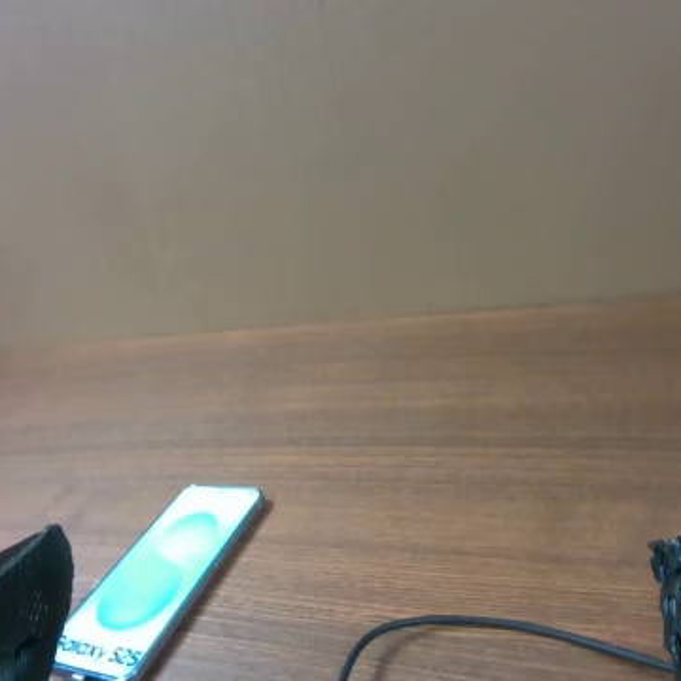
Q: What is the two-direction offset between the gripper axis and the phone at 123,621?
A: Left: 14 cm; down: 21 cm.
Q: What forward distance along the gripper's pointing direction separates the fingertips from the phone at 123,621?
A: 17 cm.
